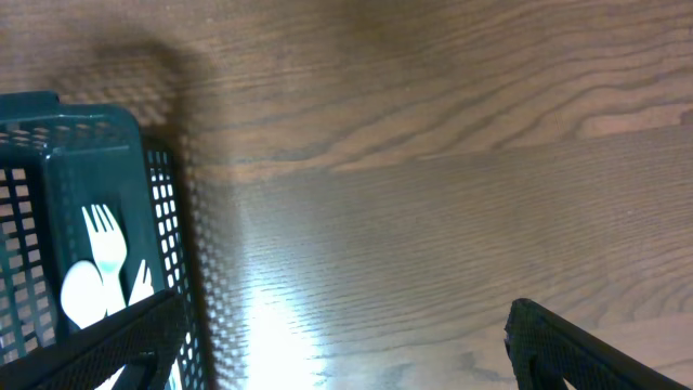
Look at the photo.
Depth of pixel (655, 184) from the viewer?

The camera is 32.0cm from pixel (655, 184).

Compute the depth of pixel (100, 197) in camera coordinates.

Approximately 27.9cm.

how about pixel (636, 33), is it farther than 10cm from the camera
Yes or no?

Yes.

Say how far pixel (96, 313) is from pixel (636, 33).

My estimate is 51.4cm.

